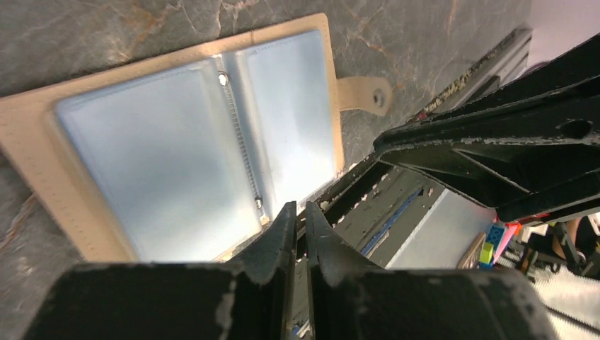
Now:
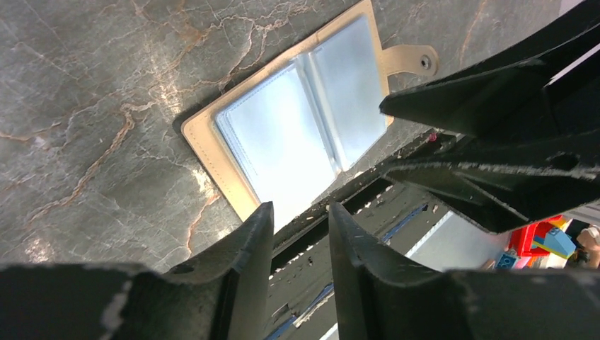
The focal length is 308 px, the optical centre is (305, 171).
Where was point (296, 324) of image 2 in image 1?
[300, 333]
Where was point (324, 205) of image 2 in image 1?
[318, 204]
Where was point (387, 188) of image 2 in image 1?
[382, 177]
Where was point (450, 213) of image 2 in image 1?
[444, 194]
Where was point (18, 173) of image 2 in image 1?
out of view
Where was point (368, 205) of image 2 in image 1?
[364, 197]
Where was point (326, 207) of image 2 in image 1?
[321, 205]
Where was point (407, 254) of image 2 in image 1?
[405, 242]
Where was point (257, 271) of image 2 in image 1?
on the gripper
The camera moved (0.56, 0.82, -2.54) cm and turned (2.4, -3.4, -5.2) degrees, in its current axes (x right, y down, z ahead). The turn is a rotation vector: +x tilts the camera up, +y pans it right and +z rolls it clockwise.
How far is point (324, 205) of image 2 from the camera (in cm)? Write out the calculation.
Match in image 1: (318, 204)
Lens distortion: small
With the camera's turn undone = (318, 204) rotated by (-2.4, 3.4, 5.2) degrees = (333, 219)
Parallax in y = 219 − 205 = 14 px
Pixels from centre = 219 − 171 = 48 px
Depth = (focal length × move down − pixels from centre × move ahead) / parallax = (308 × 0.82 − 48 × (-2.54)) / 14 = (252.56 − (-121.92)) / 14 = 374.48 / 14 = 26.7 cm
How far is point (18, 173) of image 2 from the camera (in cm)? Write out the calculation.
Match in image 1: out of view, so can't triangulate
Depth by eye ≈ 12.0 cm
